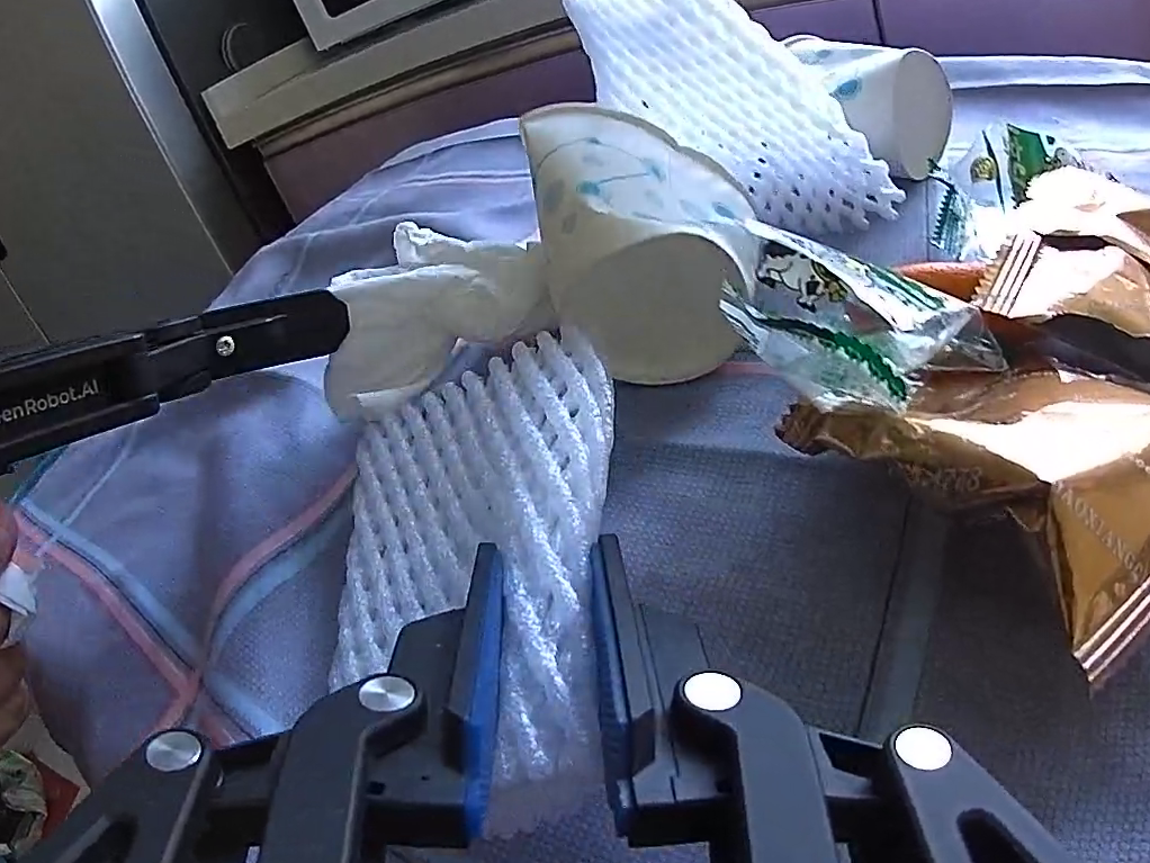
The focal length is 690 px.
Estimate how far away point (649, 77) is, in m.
0.20
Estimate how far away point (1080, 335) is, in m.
0.13
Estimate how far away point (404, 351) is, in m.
0.19
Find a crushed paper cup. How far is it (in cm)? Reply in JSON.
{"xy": [645, 222], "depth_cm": 16.0}
